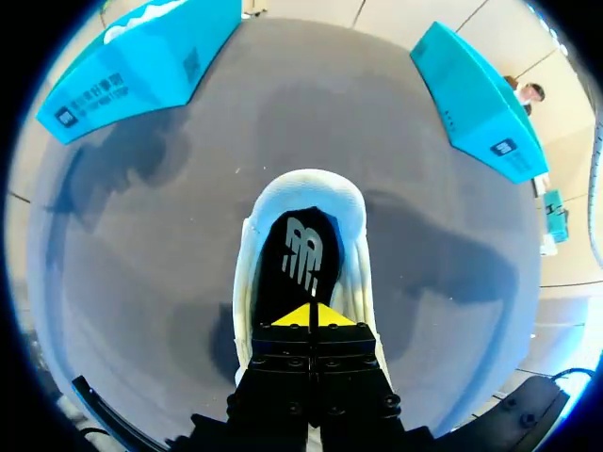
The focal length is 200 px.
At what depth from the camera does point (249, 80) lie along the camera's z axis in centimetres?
19.8

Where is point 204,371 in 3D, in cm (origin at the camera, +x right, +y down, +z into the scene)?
(-11.3, 14.4, 14.3)

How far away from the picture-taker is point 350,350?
2.77 inches

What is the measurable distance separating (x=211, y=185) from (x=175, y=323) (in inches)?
5.63

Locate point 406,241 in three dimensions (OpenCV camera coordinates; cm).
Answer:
(10.5, 1.1, 21.0)

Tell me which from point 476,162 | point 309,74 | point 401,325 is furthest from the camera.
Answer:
point 476,162

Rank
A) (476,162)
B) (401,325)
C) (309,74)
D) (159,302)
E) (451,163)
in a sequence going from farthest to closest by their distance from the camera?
1. (476,162)
2. (451,163)
3. (309,74)
4. (401,325)
5. (159,302)

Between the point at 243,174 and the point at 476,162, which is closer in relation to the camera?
the point at 243,174

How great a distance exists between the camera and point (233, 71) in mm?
196

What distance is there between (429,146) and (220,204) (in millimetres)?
292

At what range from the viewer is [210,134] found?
17.9 centimetres

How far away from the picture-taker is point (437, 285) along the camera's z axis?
0.701 ft

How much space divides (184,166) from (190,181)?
2.2 cm

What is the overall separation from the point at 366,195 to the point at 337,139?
0.07 m

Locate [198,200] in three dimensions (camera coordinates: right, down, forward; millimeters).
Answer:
(-113, -31, 168)

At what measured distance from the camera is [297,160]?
0.20 m

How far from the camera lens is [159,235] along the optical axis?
0.15m

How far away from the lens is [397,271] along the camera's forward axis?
0.20 m

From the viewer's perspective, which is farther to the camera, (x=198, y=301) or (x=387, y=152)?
(x=387, y=152)

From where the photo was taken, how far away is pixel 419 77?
0.931 feet

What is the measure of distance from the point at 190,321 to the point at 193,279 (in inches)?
1.70

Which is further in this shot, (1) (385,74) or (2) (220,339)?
(1) (385,74)

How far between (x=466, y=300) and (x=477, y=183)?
21.1 cm
